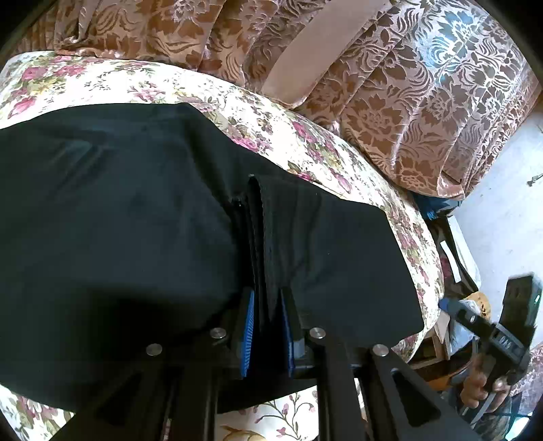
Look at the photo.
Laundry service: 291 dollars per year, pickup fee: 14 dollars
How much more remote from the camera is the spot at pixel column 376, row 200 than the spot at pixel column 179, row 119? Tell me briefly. Just about 32.8 cm.
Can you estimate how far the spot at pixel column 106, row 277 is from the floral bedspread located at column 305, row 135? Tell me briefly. Around 42.7 cm.
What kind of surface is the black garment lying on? a flower-patterned bed sheet
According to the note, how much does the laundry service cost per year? 291 dollars
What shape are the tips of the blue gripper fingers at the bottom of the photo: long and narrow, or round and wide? long and narrow
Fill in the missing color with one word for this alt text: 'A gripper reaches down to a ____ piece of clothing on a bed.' black
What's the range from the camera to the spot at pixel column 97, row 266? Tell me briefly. Close to 9.0 cm.
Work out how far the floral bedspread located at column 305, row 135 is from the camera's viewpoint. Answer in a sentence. I'd say 40.2 cm.
